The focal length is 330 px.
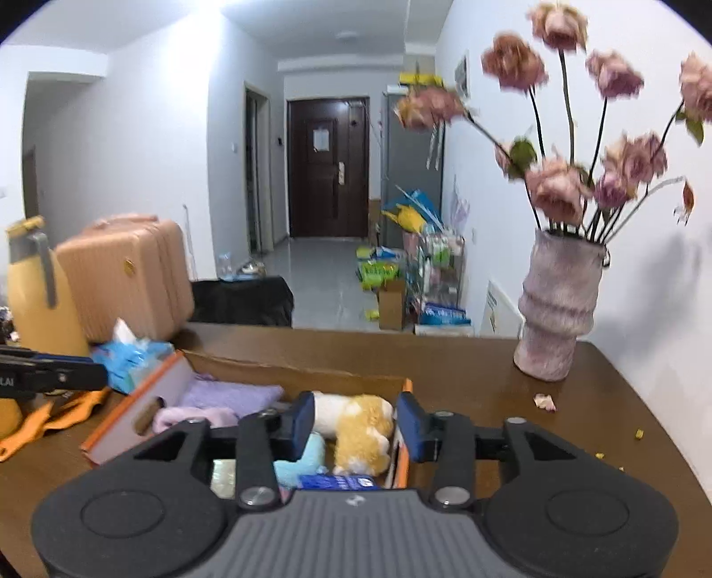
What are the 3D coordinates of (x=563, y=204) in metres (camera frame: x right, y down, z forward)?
(0.203, -0.116, 0.266)

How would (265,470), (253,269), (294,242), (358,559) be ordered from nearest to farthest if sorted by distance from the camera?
1. (358,559)
2. (265,470)
3. (253,269)
4. (294,242)

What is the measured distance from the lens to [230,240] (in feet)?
9.712

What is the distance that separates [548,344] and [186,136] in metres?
2.898

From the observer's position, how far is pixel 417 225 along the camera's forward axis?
2.466 m

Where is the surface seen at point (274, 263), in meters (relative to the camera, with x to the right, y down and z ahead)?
(-0.947, -0.658, 3.674)

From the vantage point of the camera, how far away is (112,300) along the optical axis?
1.620ft

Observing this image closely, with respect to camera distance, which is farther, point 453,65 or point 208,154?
point 208,154

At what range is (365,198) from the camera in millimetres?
4395

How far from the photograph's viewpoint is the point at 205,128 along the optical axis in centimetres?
215.8

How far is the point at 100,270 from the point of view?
1.541 feet

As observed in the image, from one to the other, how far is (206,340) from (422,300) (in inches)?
64.35

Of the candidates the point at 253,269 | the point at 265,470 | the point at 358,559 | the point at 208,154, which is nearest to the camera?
the point at 358,559

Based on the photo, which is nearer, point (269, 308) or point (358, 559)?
point (358, 559)

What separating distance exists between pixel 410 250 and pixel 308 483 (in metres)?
2.455

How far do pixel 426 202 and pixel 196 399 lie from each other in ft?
7.852

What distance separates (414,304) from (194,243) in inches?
75.67

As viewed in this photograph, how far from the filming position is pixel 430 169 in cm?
263.3

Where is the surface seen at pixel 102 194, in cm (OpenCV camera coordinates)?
(-253.0, -126.0, 237.9)

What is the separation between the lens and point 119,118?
2064 mm

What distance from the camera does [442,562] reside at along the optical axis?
0.040 m

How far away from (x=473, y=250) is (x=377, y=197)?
2960mm

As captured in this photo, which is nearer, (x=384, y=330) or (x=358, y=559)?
(x=358, y=559)
